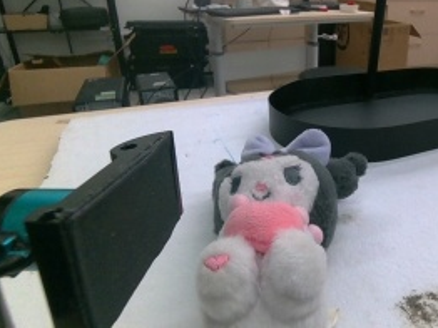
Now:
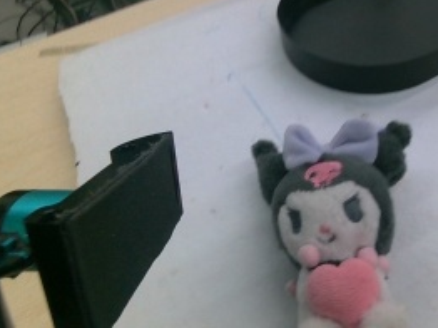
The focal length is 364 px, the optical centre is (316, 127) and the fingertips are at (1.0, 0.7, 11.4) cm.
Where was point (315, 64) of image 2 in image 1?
[293, 128]
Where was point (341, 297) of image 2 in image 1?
[259, 215]
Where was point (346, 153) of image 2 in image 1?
[299, 151]
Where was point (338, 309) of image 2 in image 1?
[253, 225]
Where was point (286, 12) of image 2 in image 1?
[279, 104]
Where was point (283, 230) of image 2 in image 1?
[221, 193]
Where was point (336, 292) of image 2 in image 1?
[255, 212]
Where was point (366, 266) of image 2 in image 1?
[292, 209]
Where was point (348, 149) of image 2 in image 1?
[301, 150]
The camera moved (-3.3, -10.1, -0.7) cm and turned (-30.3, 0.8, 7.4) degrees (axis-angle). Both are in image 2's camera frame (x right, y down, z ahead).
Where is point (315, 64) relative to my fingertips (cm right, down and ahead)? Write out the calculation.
In image 1: (293, 128)
Lens distortion: small
Without the rotation = (293, 128) rotated by (30.3, -0.8, -7.4) degrees = (270, -80)
Parallax in y = -80 - 64 = -144 px
Pixels from centre = -80 - 127 = -207 px
Depth = (focal length · move down - pixels from centre · move ahead) / parallax = (364 · (-10.1) - (-207) · (-0.7)) / (-144) = (-3676.4 - 144.9) / (-144) = -3821.3 / (-144) = 26.5 cm
Right of the camera = (x - centre x) · depth / focal length = (315 - 316) · 26.5 / 364 = -0.1 cm
Down from the camera = (y - centre y) · depth / focal length = (64 - 127) · 26.5 / 364 = -4.6 cm
Offset = (right, down, depth) - fingertips = (-0.1, -4.6, 26.5) - (1.0, 0.7, 11.4) = (-1.1, -5.3, 15.1) cm
Would the fingertips close on that exact spot? no
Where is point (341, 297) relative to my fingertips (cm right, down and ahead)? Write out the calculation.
In image 1: (259, 215)
Lens distortion: small
Without the rotation = (259, 215) rotated by (30.3, -0.8, -7.4) degrees = (252, 26)
Parallax in y = 26 - 297 = -271 px
Pixels from centre = 26 - 127 = -101 px
Depth = (focal length · move down - pixels from centre · move ahead) / parallax = (364 · (-10.1) - (-101) · (-0.7)) / (-271) = (-3676.4 - 70.7) / (-271) = -3747.1 / (-271) = 13.8 cm
Right of the camera = (x - centre x) · depth / focal length = (341 - 316) · 13.8 / 364 = 0.9 cm
Down from the camera = (y - centre y) · depth / focal length = (297 - 127) · 13.8 / 364 = 6.4 cm
Offset = (right, down, depth) - fingertips = (0.9, 6.4, 13.8) - (1.0, 0.7, 11.4) = (-0.1, 5.7, 2.4) cm
Would the fingertips close on that exact spot? no
